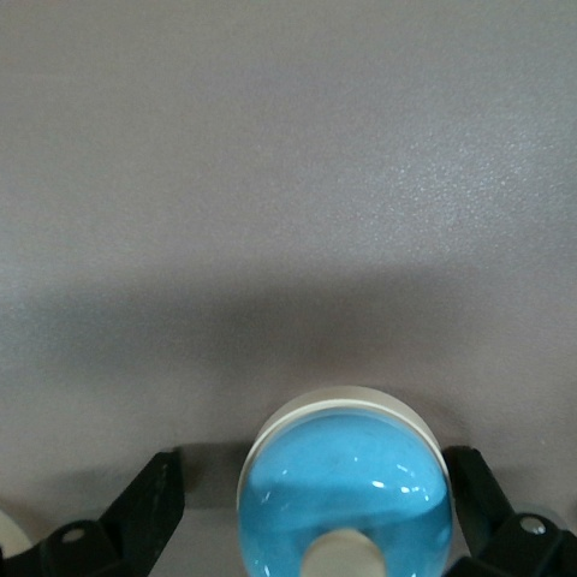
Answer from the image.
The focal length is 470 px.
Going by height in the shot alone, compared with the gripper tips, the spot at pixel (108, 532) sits lower.
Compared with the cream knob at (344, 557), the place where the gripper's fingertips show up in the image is higher.
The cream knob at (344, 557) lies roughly 6 cm from the fingertips.
